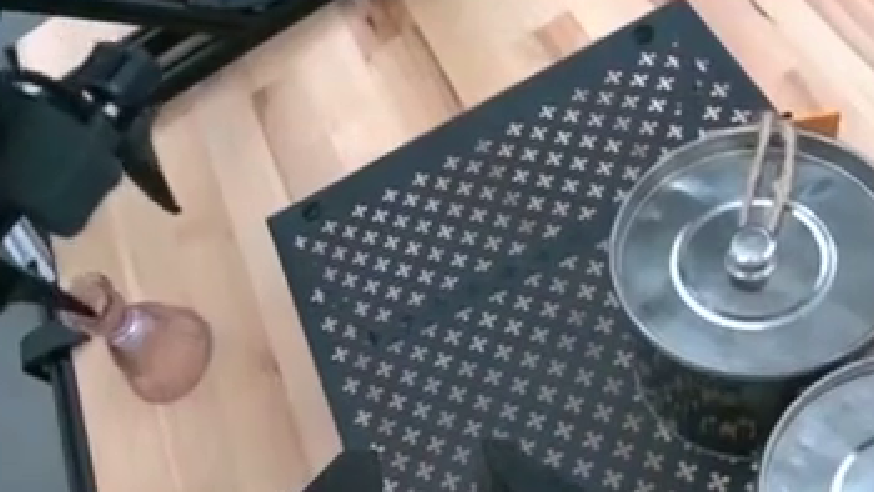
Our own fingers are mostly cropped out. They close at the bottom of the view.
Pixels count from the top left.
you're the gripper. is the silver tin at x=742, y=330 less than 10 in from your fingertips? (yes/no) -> yes
